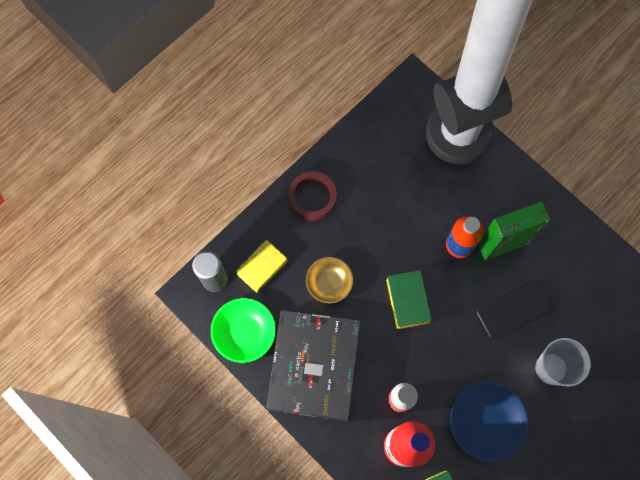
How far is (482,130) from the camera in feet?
5.78

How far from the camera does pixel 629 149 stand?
273.7 cm

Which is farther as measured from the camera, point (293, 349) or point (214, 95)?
point (214, 95)

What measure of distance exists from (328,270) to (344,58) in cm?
130.1

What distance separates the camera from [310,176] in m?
1.75

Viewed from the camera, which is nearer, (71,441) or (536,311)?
(71,441)

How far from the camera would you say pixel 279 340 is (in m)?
1.63

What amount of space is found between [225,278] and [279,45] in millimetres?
1377

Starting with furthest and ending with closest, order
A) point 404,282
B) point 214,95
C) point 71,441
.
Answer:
point 214,95, point 404,282, point 71,441

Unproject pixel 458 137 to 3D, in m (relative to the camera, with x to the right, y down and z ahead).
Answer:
(0.283, -0.209, 1.715)

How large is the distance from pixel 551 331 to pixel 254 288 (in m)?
0.60

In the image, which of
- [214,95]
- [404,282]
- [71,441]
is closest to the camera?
[71,441]

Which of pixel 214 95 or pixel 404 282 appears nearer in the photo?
pixel 404 282

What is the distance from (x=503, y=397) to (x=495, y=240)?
30.9 cm

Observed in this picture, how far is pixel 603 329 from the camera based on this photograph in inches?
66.40

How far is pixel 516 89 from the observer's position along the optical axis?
2.79 meters

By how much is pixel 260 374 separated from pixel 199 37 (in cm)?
154.9

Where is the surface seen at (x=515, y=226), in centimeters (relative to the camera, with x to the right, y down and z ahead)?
(36.3, -2.5, 155.8)

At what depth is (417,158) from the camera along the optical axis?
70.25 inches

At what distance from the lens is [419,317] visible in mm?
1664

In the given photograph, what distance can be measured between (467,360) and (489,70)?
22.81 inches

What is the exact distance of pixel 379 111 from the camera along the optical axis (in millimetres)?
1813

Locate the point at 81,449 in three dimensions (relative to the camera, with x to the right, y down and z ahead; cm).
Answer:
(-45.0, 39.6, 158.5)
